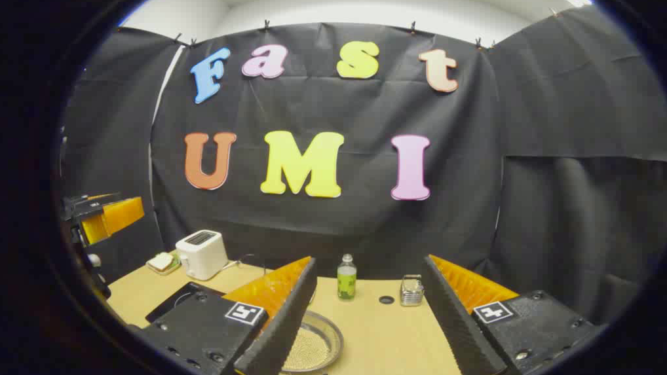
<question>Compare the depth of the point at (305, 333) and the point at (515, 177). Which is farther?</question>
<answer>The point at (515, 177) is the more distant one.</answer>
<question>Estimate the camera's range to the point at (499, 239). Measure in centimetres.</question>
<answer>Close to 71.1 cm.</answer>
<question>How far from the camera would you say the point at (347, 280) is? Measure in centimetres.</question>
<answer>59.7 cm or so.</answer>
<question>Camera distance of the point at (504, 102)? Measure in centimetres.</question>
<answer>68.9 cm from the camera.</answer>
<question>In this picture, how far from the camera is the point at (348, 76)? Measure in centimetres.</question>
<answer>Its depth is about 86.0 cm.</answer>
